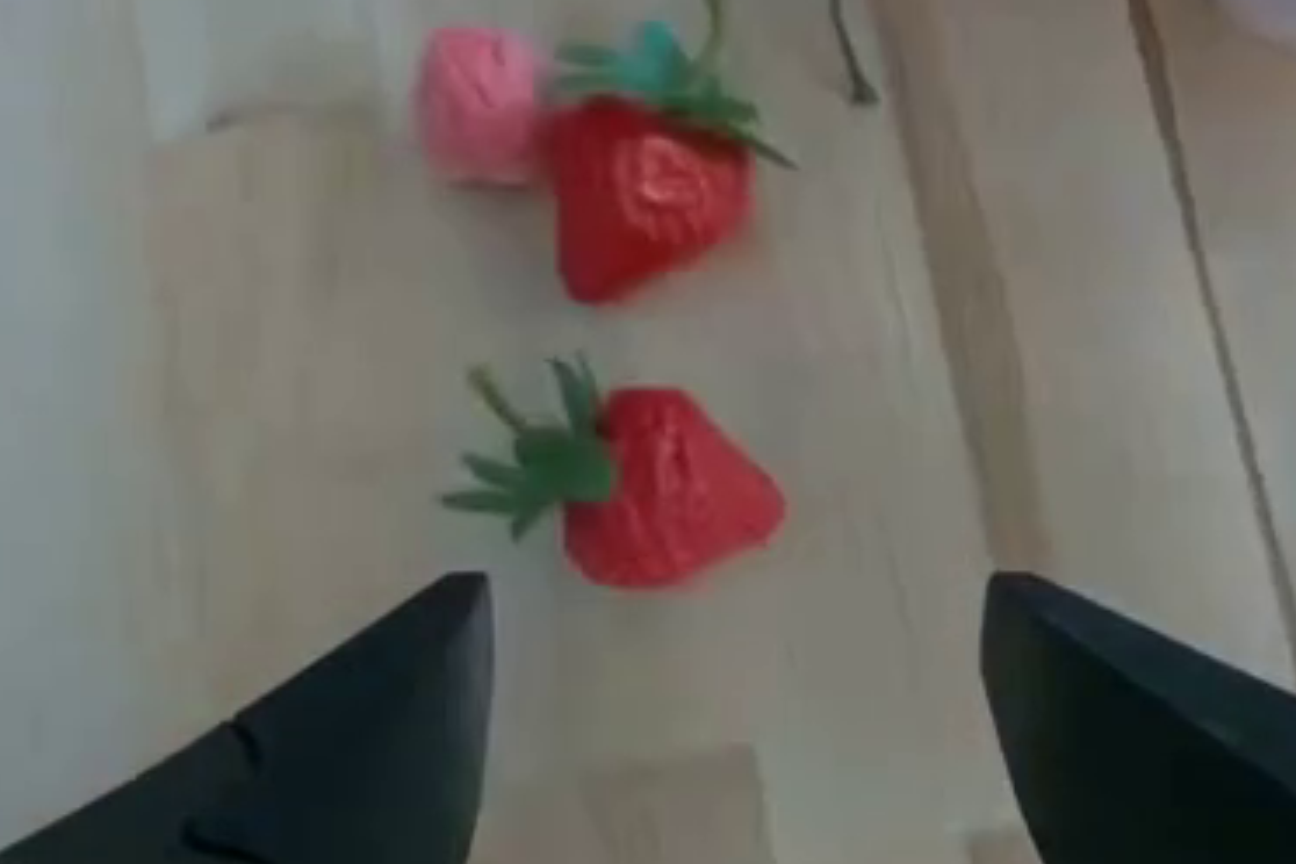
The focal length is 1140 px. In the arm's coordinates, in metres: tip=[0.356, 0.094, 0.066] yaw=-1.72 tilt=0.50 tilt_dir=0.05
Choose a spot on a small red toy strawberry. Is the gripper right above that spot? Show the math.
Small red toy strawberry: pixel (670, 499)
Going straight down, the gripper lands at: (779, 605)
Error right in the picture ≈ -0.015 m
Error up in the picture ≈ 0.015 m
Picture right, in the arm's axes = (cos(yaw), sin(yaw)) = (cos(-1.72), sin(-1.72)) = (-0.149, -0.989)
Picture up, in the arm's axes = (-sin(yaw), cos(yaw)) = (0.989, -0.149)
Move = error right × picture right + error up × picture up = -0.015 × (-0.149, -0.989) + 0.015 × (0.989, -0.149) = (0.017, 0.013) m
New position = tip + move = (0.356, 0.094) + (0.017, 0.013) = (0.373, 0.107) m
Length of the move = √(0.017² + 0.013²) = 0.021 m
Lined up (within 0.02 m)? 0.021 ≥ 0.02, so no
